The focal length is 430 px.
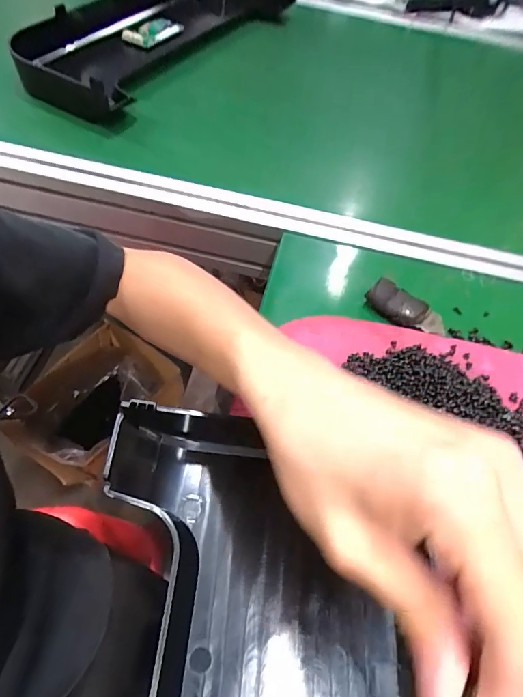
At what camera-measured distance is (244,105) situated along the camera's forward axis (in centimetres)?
68.3

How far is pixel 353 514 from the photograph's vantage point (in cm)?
14.4

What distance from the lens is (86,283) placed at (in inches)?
11.14

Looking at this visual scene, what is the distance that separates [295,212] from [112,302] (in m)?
0.229

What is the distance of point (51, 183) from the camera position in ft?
1.550

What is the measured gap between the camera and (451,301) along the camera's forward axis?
396 mm

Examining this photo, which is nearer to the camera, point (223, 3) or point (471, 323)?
point (471, 323)

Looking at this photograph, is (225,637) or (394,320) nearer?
(225,637)

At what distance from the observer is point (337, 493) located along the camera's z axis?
146 millimetres

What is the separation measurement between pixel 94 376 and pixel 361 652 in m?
0.909

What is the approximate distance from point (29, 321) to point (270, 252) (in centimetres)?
27.3

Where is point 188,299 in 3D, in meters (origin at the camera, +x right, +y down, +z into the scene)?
(-0.045, -0.030, 0.258)

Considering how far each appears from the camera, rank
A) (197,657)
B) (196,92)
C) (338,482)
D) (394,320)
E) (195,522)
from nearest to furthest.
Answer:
(338,482) → (197,657) → (195,522) → (394,320) → (196,92)

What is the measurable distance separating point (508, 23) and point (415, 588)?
1.007 metres

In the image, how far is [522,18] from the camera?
78.1 cm

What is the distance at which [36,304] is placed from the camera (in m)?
0.270

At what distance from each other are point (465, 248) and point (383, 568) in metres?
0.403

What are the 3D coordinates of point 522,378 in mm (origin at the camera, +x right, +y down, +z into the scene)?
(210, 24, 345)

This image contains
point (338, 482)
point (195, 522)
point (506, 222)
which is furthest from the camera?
point (506, 222)

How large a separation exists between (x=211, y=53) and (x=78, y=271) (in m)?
0.528

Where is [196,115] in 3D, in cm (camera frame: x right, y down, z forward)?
(-12.0, -43.4, 78.9)

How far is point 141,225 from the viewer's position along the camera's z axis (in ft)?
1.608

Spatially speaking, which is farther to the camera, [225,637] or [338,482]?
[225,637]
